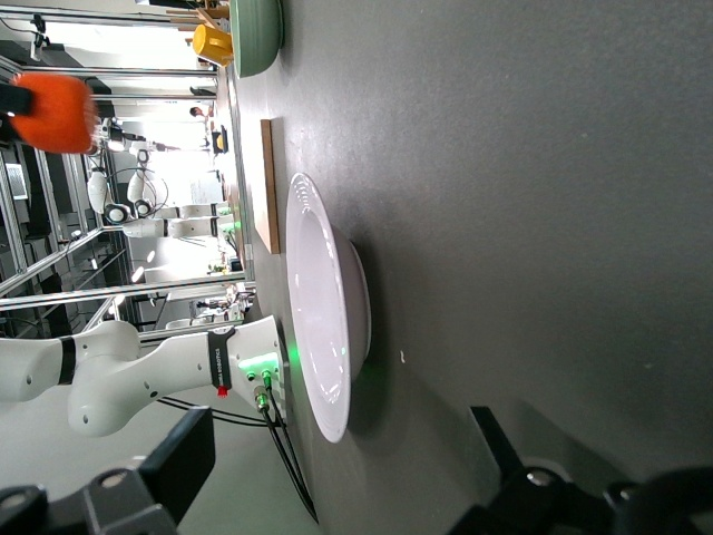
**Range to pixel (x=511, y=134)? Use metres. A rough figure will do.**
0.15 m from the camera.

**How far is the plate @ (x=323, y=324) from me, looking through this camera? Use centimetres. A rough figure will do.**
Around 41 cm.

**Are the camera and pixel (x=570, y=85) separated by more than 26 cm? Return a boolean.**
false

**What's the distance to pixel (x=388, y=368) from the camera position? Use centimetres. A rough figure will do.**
30 cm from the camera.

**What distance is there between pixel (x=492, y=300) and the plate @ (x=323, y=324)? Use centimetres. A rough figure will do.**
About 26 cm, straight-line.

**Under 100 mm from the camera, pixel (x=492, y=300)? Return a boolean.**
false

